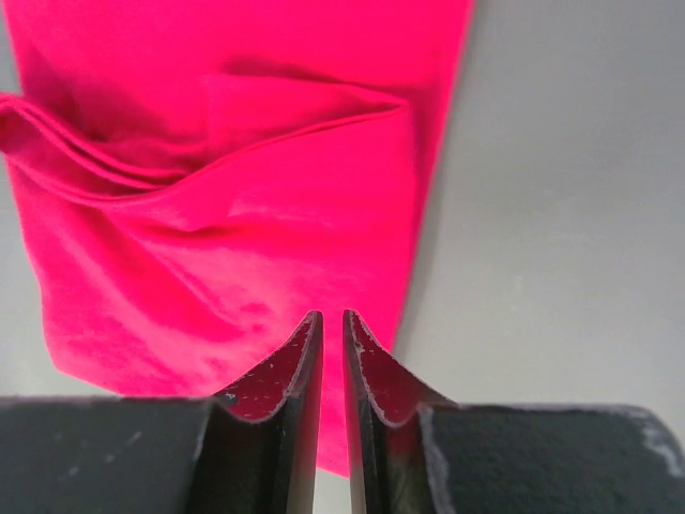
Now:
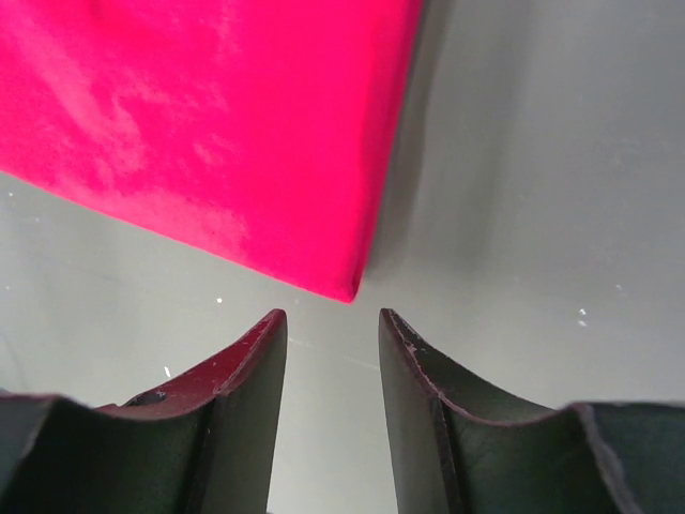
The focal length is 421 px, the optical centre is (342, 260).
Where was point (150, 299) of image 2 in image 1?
hidden
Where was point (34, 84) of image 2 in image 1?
[133, 340]
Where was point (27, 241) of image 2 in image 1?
hidden
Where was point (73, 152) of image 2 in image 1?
[157, 379]
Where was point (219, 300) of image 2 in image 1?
hidden
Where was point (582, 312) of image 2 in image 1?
hidden
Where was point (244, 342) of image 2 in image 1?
on the gripper
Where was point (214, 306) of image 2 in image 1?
hidden
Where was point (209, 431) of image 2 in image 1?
on the gripper
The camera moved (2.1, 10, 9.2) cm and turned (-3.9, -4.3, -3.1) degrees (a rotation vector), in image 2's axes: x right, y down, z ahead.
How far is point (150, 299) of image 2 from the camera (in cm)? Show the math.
Same point in image 1: hidden, so can't triangulate
Depth by eye ≈ 24.8 cm
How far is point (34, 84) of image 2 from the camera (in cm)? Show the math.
Same point in image 1: (133, 340)
Lens distortion: small
Corrected for the turn = (133, 340) rotated by (3.9, 4.3, 3.1) degrees = (170, 298)
Shift in y = 298 - 84 = 214 px
Pixels from centre = 298 - 260 = 38 px
Depth = (focal length × move down - pixels from centre × move ahead) / shift = (421 × 10 - 38 × 9.2) / 214 = (4210 - 349.6) / 214 = 3860.4 / 214 = 18.0 cm
